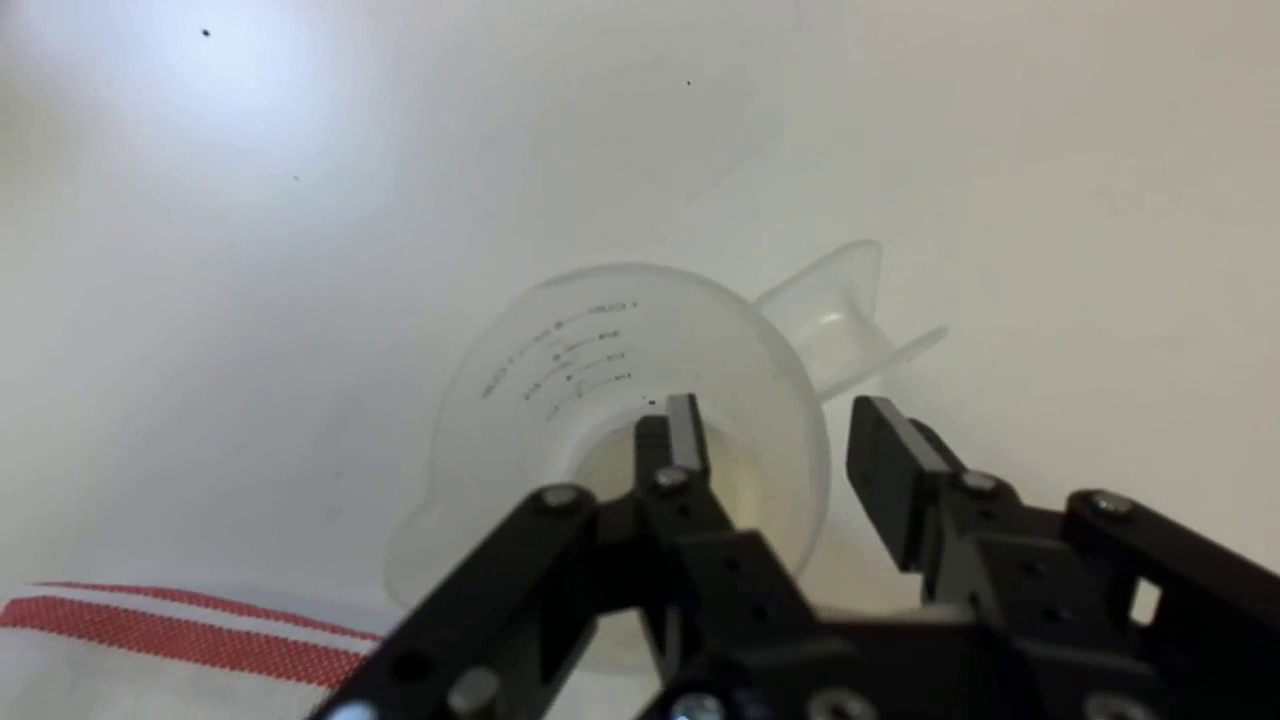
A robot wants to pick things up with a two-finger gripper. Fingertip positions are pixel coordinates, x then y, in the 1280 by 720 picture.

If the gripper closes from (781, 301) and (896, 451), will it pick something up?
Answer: Yes

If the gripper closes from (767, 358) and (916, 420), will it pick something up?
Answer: Yes

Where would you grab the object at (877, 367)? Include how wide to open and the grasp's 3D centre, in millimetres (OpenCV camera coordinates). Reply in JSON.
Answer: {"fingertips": [[808, 317], [867, 434]], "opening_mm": 41, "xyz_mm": [62, 4, 230]}

